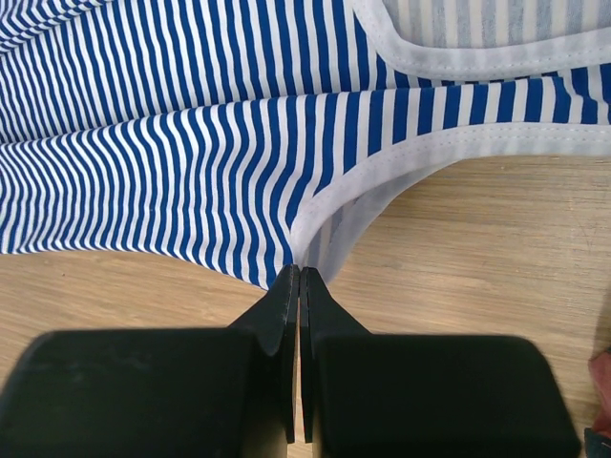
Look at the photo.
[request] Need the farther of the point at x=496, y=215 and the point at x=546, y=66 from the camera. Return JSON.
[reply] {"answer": "point at x=496, y=215"}
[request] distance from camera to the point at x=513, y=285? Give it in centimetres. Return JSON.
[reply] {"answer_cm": 17.6}
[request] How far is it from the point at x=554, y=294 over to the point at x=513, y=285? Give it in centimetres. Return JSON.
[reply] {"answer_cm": 1.7}
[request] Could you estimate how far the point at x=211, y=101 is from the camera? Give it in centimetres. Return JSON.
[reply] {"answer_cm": 20.8}
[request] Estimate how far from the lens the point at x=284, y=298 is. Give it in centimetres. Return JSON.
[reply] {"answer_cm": 10.3}
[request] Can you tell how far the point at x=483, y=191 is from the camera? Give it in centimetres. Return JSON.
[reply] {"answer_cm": 16.9}
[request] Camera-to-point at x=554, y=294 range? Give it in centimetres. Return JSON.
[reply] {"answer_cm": 17.0}
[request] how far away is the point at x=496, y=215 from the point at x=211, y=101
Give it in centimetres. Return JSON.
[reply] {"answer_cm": 15.9}
